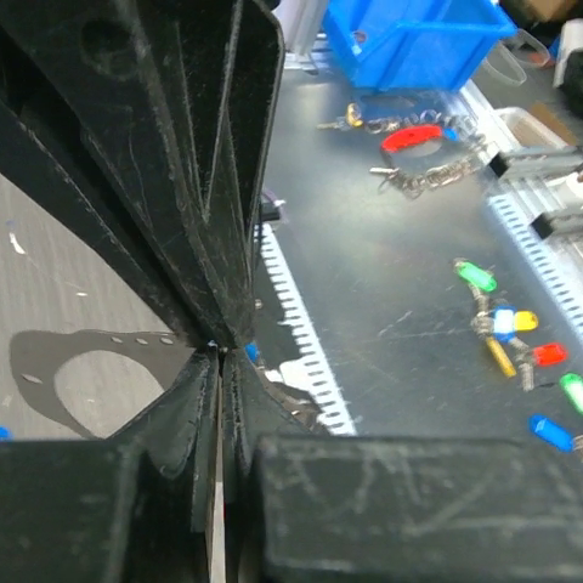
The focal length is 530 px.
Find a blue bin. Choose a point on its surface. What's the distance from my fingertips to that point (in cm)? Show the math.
Where the fingertips would meet: pixel (216, 357), depth ≈ 14.9 cm
Blue bin: pixel (406, 43), depth ≈ 73.5 cm
Forward = object depth - fingertip depth = 73.5 - 14.9 = 58.6 cm
Right of the fingertips ≈ 25.7 cm
Down from the fingertips ≈ -37.3 cm
Distance = sqrt(forward^2 + right^2 + down^2) = sqrt(58.6^2 + 25.7^2 + (-37.3)^2) = 74.1 cm
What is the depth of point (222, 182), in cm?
11.8
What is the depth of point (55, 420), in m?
0.456
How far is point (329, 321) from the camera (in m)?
0.567
